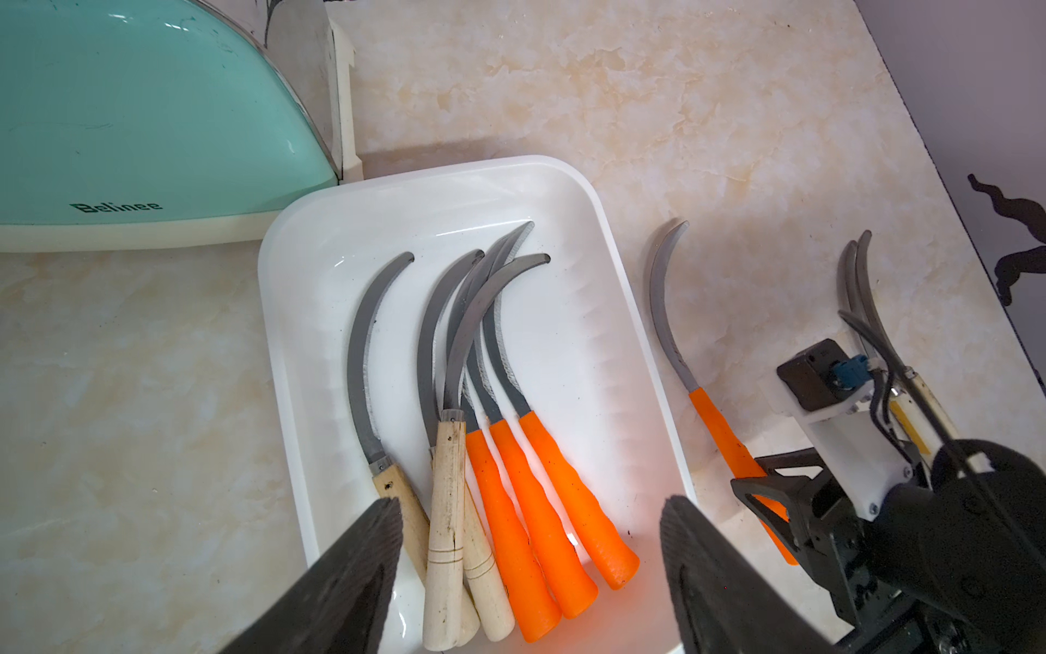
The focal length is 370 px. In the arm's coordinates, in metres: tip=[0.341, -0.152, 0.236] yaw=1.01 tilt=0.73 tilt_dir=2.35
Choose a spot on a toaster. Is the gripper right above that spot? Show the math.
Toaster: at (142, 114)
Going straight down, the gripper lands at: (474, 443)
Error right in the picture ≈ -0.171 m
Error up in the picture ≈ 0.154 m
Picture right, in the arm's axes = (cos(yaw), sin(yaw)) = (cos(1.01), sin(1.01)) = (0.532, 0.847)
Picture up, in the arm's axes = (-sin(yaw), cos(yaw)) = (-0.847, 0.532)
Move = error right × picture right + error up × picture up = -0.171 × (0.532, 0.847) + 0.154 × (-0.847, 0.532) = (-0.221, -0.063) m
New position = tip + move = (0.341, -0.152) + (-0.221, -0.063) = (0.120, -0.215) m
Length of the move = √((-0.221)² + (-0.063)²) = 0.230 m
Lined up (within 0.02 m)? 0.230 ≥ 0.02, so no
